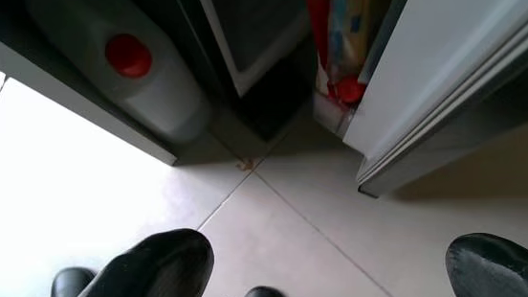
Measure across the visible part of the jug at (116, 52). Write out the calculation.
Physical size ≈ 9.7 cm
Opposite edges: (89, 80), (150, 19)
Apparent size = √((150 - 89)² + (80 - 19)²) = 86 px
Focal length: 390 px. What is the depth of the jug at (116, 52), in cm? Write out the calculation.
Depth = focal length × physical size / apparent size = 390 × 9.7 / 86 = 44.0 cm
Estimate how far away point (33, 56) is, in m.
0.310
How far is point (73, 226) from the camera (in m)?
0.642
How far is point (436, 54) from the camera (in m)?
0.248
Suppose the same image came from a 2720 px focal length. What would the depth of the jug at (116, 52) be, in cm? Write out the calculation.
Depth = focal length × physical size / apparent size = 2720 × 9.7 / 86 = 306.8 cm
